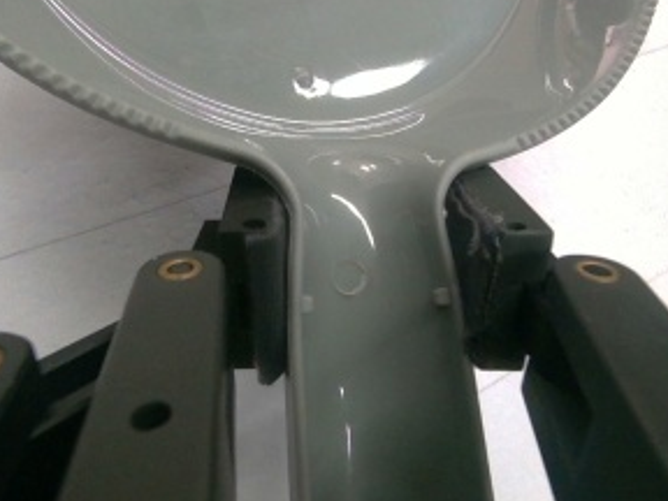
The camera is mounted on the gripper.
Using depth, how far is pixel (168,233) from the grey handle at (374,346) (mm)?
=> 87mm
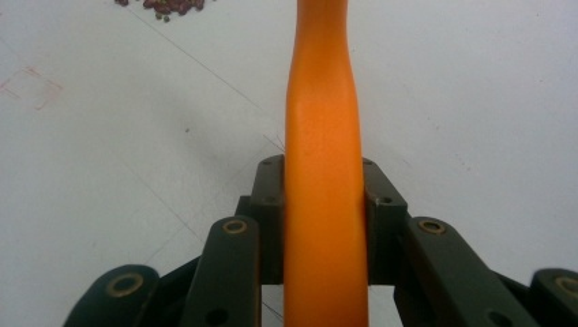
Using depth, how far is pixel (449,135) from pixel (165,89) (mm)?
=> 210mm
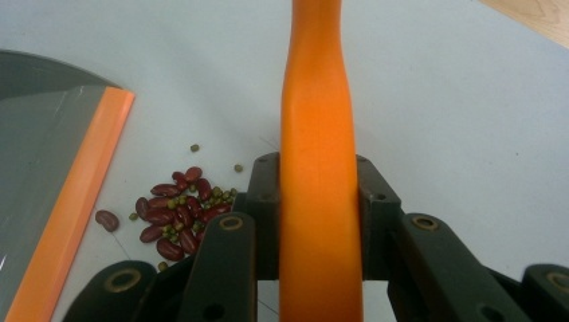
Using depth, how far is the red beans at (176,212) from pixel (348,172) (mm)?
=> 109mm
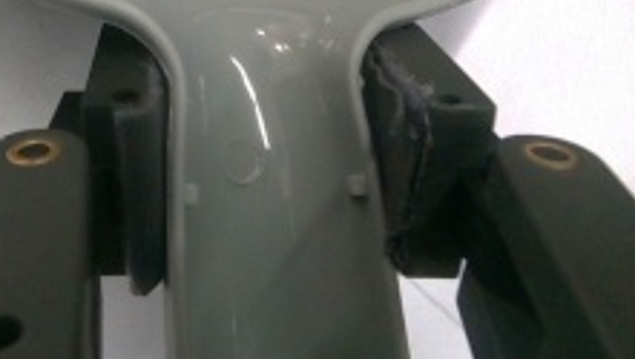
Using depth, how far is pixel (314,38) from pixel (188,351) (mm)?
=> 47mm
